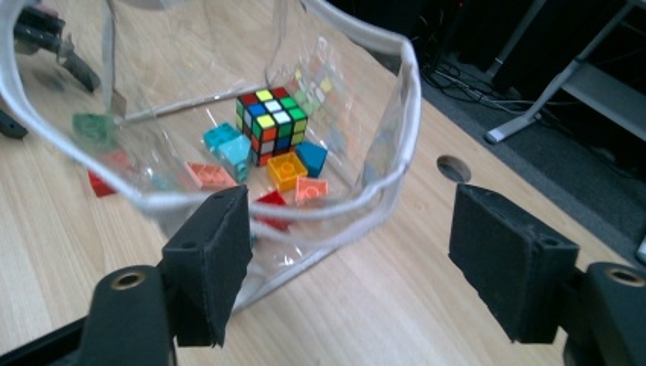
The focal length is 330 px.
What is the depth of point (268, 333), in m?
0.263
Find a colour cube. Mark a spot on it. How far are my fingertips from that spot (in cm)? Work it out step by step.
Where the fingertips would meet: pixel (348, 202), depth ~ 11.2 cm
Colour cube: pixel (271, 118), depth ~ 33.3 cm
Ahead = object depth - fingertip depth = 33.3 - 11.2 = 22.1 cm
Right of the fingertips ~ -6.0 cm
Down from the fingertips ~ -7.2 cm
Distance = sqrt(ahead**2 + right**2 + down**2) = sqrt(22.1**2 + (-6.0)**2 + (-7.2)**2) = 24.0 cm
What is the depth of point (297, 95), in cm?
36.2
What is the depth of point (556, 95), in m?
1.869
